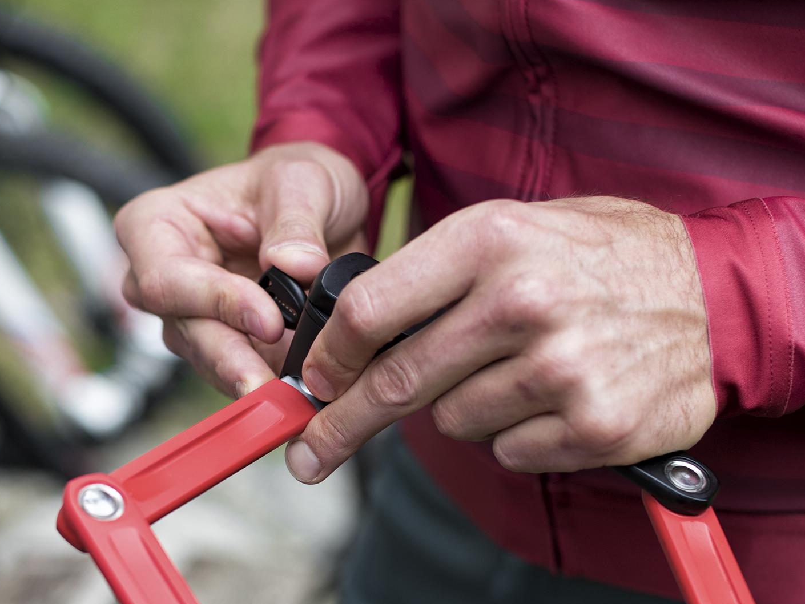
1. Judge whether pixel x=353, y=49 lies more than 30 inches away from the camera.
Yes
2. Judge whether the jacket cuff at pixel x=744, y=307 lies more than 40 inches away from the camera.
No
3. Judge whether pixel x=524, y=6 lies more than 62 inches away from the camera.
No
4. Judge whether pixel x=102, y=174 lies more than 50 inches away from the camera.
Yes
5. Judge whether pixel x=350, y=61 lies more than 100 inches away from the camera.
No
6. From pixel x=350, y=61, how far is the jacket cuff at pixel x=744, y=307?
32.8 centimeters
